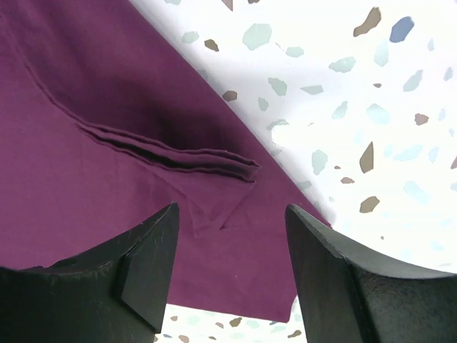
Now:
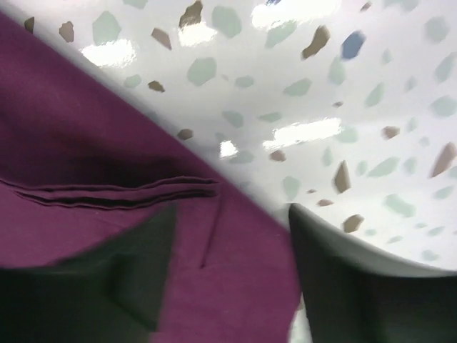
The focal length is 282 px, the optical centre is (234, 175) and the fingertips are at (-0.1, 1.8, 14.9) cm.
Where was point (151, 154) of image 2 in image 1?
[197, 109]
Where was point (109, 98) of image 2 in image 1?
[168, 49]
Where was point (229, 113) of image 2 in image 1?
[275, 80]
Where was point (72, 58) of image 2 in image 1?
[139, 7]
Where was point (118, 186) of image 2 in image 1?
[164, 144]
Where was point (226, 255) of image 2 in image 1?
[248, 219]
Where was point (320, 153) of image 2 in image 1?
[352, 131]
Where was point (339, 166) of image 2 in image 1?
[366, 146]
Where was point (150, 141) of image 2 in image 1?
[198, 97]
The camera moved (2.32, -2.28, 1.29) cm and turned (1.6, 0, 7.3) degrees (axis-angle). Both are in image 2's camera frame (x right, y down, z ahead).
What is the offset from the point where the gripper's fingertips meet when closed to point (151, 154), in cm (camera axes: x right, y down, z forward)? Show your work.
In image 1: (197, 109)
Lens distortion: small
With the camera's turn undone = (197, 109) rotated by (-1.6, 0, -7.3) degrees = (190, 122)
Shift in x = 190 - 151 = 39 px
Pixels from centre = 190 - 234 = -44 px
Depth = (focal length × move right - pixels from centre × move ahead) / shift = (282 × 2.32 - (-44) × 1.29) / 39 = (654.24 - (-56.76)) / 39 = 711 / 39 = 18.2 cm
Right of the camera = (x - centre x) × depth / focal length = (151 - 234) × 18.2 / 282 = -5.4 cm
Down from the camera = (y - centre y) × depth / focal length = (154 - 175) × 18.2 / 282 = -1.4 cm
From the fingertips = (right, down, depth) - fingertips = (-5.4, -1.4, 18.2) - (-0.1, 1.8, 14.9) = (-5.3, -3.2, 3.3) cm
If I closed now, would that point be between the fingertips? no
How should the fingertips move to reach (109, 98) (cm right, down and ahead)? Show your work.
In image 1: (168, 49)
Lens distortion: small
With the camera's turn undone = (168, 49) rotated by (-1.6, 0, -7.3) degrees = (154, 68)
Shift in x = 154 - 109 = 45 px
Pixels from centre = 154 - 234 = -80 px
Depth = (focal length × move right - pixels from centre × move ahead) / shift = (282 × 2.32 - (-80) × 1.29) / 45 = (654.24 - (-103.2)) / 45 = 757.44 / 45 = 16.8 cm
Right of the camera = (x - centre x) × depth / focal length = (109 - 234) × 16.8 / 282 = -7.4 cm
Down from the camera = (y - centre y) × depth / focal length = (98 - 175) × 16.8 / 282 = -4.6 cm
From the fingertips = (right, down, depth) - fingertips = (-7.4, -4.6, 16.8) - (-0.1, 1.8, 14.9) = (-7.3, -6.4, 1.9) cm
If I closed now, would that point be between the fingertips? no
